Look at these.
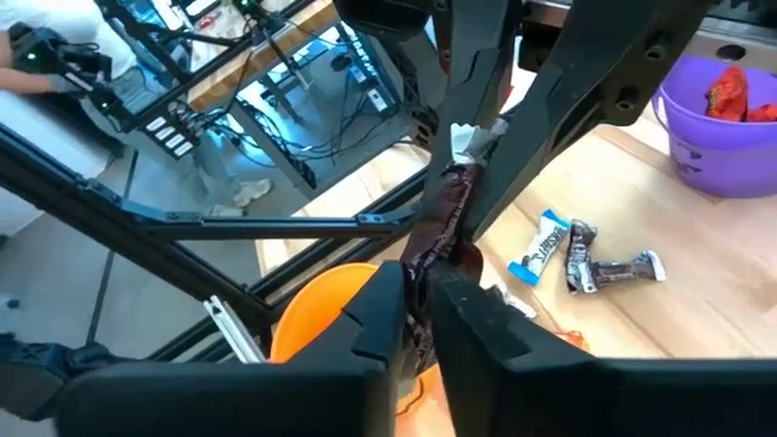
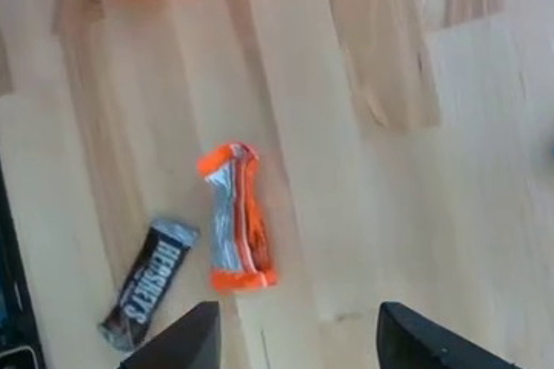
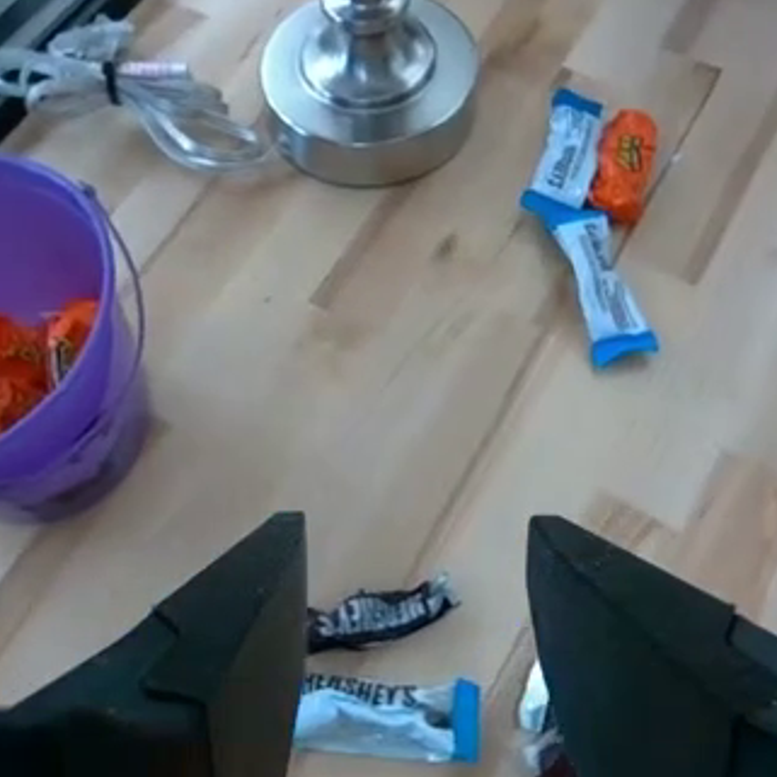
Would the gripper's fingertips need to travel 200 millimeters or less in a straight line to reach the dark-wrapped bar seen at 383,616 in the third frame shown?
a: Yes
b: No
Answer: b
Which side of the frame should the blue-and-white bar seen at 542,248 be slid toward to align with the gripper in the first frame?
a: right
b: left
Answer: b
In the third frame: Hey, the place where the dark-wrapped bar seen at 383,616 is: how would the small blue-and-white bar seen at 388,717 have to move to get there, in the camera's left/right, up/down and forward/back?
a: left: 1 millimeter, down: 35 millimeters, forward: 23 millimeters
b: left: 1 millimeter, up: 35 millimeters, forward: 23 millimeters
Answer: b
